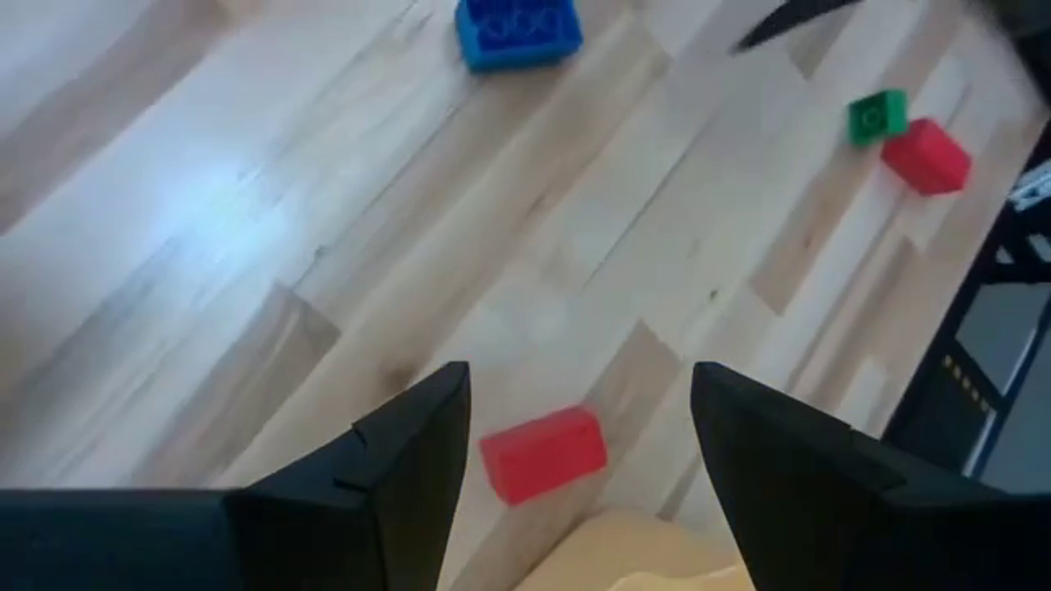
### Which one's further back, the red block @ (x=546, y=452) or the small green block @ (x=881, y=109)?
The small green block is the more distant one.

